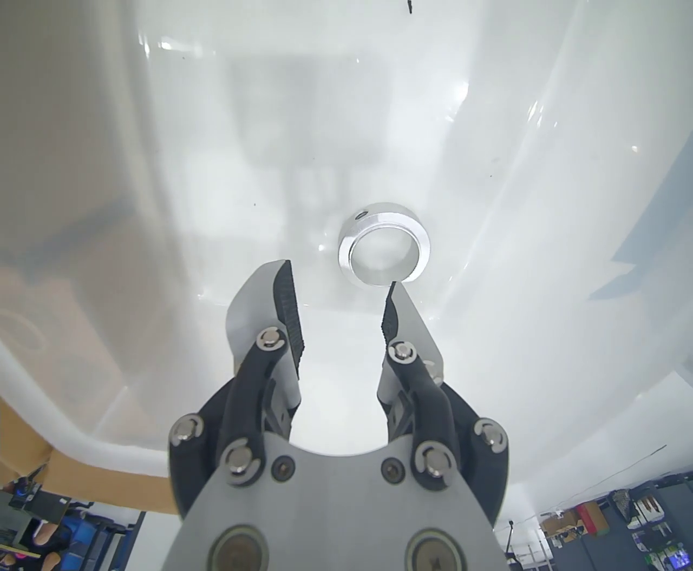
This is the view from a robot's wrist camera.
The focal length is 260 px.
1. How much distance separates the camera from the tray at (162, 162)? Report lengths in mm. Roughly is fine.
Approximately 122mm.
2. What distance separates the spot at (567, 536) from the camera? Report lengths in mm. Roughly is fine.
About 2650mm.
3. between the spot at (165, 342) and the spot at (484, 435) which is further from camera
The spot at (165, 342) is deeper.
